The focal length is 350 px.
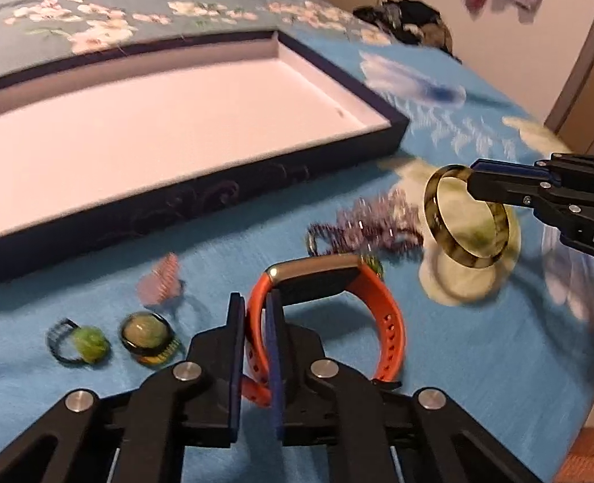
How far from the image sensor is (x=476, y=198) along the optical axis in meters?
0.185

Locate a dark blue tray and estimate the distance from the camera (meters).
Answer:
(186, 200), 0.173 meters

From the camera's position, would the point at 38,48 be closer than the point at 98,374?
No

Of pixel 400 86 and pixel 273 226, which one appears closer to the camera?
pixel 273 226

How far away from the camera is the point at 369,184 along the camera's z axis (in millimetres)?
237

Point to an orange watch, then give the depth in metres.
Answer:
(385,317), 0.144 metres

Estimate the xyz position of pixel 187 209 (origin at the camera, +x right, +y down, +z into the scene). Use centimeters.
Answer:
(-5.7, -1.7, 17.6)

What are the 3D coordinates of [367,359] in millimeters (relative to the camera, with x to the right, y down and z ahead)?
(34, 55, 157)

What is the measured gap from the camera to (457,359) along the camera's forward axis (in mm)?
167

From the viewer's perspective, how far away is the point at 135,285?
0.494 feet

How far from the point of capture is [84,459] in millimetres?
48

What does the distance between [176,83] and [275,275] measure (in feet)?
0.736

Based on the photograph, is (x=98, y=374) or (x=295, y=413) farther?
(x=98, y=374)

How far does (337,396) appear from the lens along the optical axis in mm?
69

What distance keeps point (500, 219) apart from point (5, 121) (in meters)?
0.366

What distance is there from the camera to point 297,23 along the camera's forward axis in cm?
70.9

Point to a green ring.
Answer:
(86, 340)

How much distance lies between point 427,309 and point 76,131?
25.7 cm

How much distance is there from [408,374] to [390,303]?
4.5 cm

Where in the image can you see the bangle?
(465,218)

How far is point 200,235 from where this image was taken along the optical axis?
17.8 centimetres
